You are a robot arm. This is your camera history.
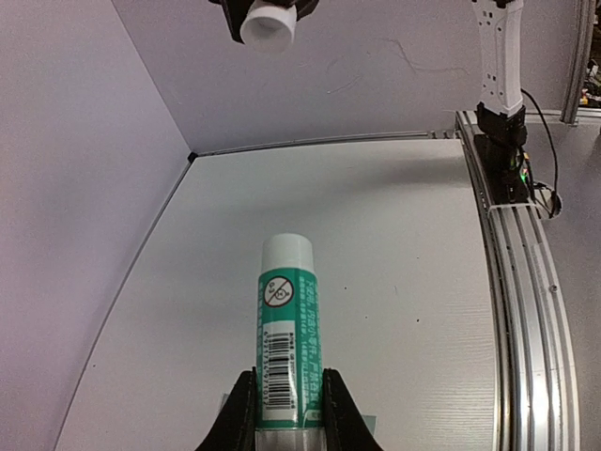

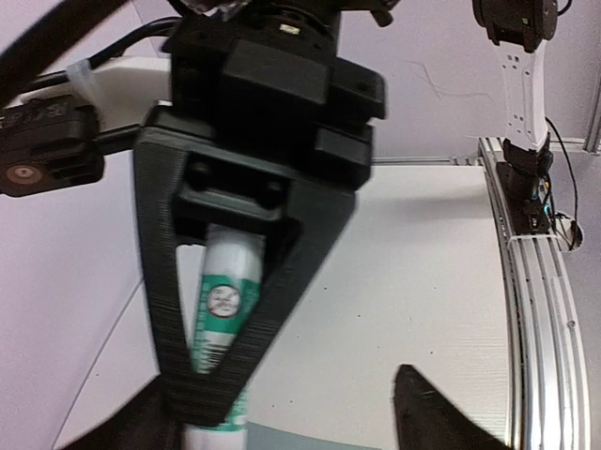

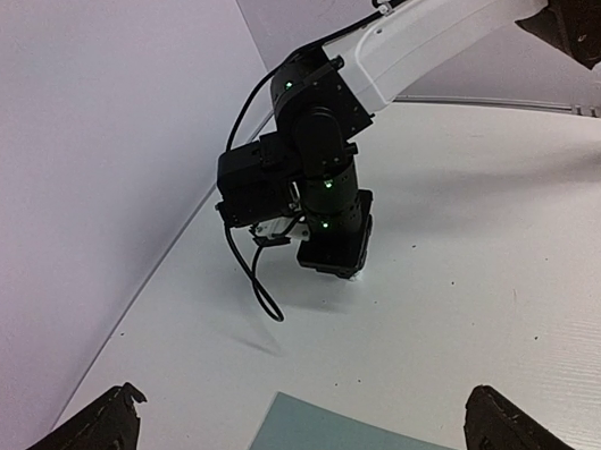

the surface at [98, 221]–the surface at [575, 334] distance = 676 mm
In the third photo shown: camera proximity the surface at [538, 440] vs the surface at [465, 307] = The surface at [538, 440]
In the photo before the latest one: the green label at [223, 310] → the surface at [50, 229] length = 568 mm
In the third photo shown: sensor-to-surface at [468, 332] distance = 398 mm
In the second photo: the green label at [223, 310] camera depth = 83 mm
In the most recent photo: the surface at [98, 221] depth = 561 mm
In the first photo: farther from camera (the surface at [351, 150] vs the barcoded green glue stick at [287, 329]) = The surface at [351, 150]
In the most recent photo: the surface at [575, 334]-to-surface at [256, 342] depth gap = 145 mm
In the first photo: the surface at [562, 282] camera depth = 360 mm
